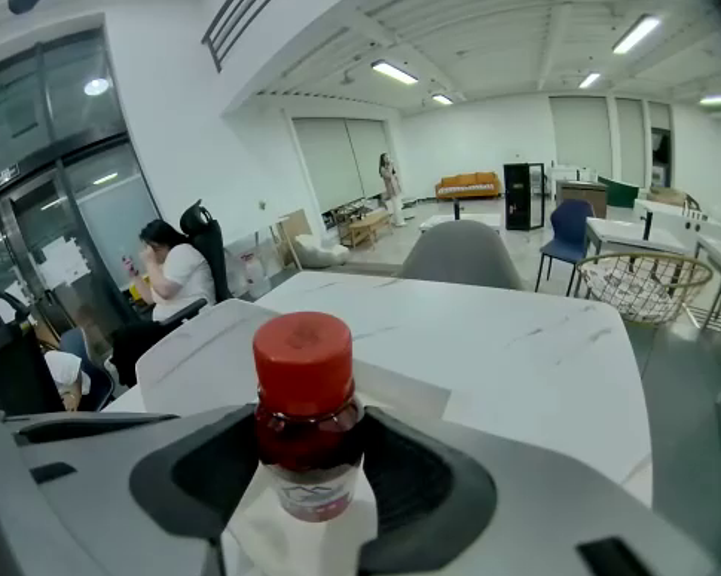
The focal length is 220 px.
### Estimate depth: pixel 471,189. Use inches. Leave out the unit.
206.1

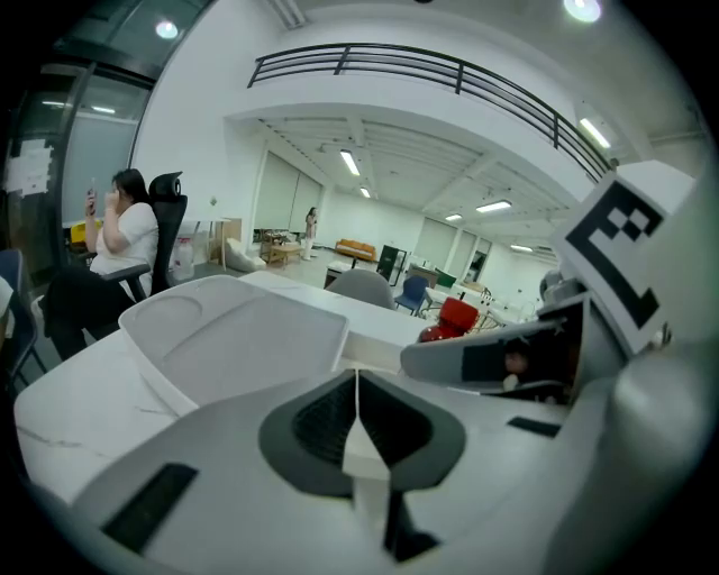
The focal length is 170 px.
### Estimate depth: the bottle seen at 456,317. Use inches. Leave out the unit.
5.2

